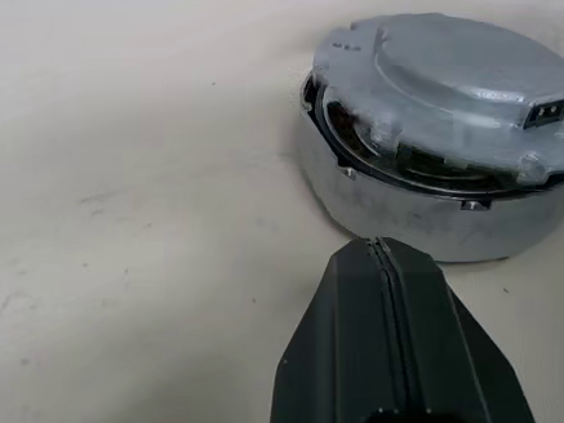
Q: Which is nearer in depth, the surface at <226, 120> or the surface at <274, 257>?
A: The surface at <274, 257>.
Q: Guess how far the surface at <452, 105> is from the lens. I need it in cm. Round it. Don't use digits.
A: Twelve centimetres.
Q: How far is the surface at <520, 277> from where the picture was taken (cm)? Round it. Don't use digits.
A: Thirteen centimetres.
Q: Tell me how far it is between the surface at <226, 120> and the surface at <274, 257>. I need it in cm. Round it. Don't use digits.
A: Six centimetres.
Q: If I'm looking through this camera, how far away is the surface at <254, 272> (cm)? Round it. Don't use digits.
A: Thirteen centimetres.
